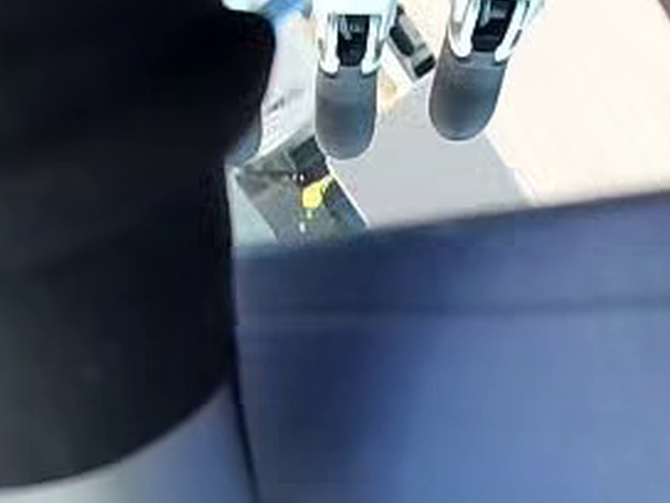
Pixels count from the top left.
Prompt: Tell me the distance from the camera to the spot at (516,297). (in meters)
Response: 0.081 m

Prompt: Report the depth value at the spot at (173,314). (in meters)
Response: 0.066 m

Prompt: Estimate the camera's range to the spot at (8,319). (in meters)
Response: 0.061 m

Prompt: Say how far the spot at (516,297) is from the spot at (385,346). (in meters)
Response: 0.016 m

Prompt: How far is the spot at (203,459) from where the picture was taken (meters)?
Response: 0.071 m

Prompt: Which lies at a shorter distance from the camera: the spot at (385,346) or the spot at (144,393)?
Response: The spot at (144,393)

